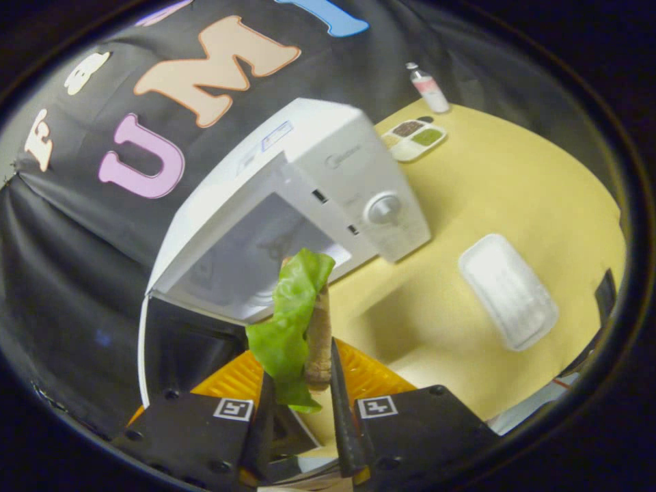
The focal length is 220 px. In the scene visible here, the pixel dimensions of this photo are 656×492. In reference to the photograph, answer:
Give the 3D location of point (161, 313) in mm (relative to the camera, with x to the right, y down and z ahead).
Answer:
(-266, 125, 264)

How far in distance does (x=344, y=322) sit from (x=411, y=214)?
0.714ft

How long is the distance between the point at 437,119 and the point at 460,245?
41.3 cm

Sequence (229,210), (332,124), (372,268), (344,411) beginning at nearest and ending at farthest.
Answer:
(344,411), (332,124), (229,210), (372,268)

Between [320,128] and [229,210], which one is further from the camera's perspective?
[229,210]

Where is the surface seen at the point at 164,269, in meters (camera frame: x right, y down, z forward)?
(-0.242, 0.039, 0.259)

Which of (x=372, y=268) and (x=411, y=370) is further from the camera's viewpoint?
(x=372, y=268)

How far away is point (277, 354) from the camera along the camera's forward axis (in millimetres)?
96

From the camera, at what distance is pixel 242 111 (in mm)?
446

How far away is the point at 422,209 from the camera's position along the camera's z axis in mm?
364

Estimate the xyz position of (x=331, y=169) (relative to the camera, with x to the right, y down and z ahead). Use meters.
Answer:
(0.004, -0.080, 0.193)

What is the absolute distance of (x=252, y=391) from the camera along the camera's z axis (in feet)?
0.240

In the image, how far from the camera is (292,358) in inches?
3.87

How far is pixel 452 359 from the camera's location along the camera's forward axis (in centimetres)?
22.0

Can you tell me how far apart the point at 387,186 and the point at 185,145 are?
57.4cm

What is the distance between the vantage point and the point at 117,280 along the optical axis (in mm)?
589

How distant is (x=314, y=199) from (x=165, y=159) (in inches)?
22.08

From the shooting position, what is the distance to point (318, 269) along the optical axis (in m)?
0.144

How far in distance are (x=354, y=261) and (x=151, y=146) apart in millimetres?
653

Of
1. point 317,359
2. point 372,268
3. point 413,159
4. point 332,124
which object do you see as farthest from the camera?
point 413,159

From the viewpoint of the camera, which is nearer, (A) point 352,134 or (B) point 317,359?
(B) point 317,359

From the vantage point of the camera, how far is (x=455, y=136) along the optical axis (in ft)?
1.254

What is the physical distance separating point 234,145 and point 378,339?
63.0cm
